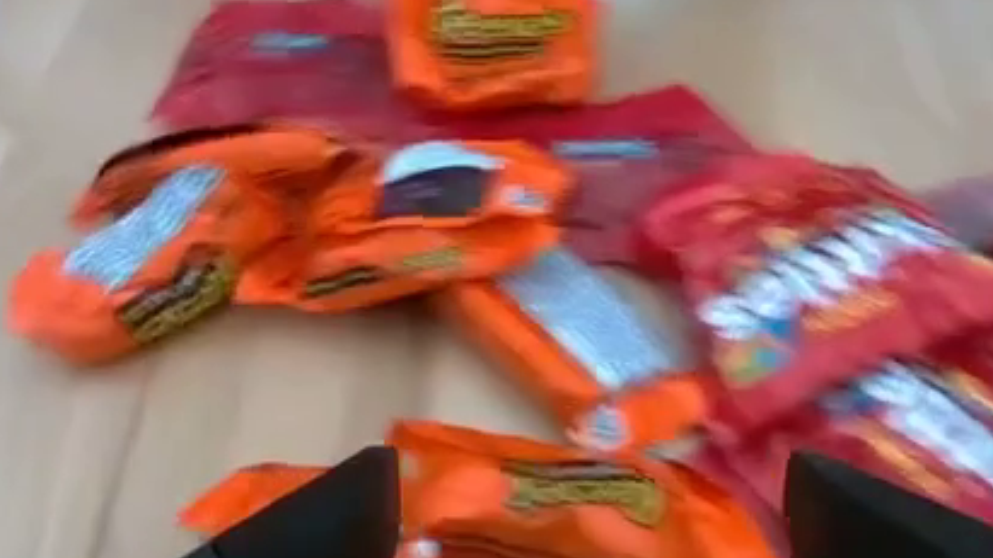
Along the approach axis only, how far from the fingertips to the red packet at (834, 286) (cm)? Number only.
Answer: 6
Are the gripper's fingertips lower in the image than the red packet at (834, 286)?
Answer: yes
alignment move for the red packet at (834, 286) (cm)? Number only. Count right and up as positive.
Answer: (5, 1)
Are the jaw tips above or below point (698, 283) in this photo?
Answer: below
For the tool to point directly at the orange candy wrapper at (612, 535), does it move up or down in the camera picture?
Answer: down
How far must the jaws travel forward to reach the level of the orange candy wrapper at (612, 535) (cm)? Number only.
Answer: 2
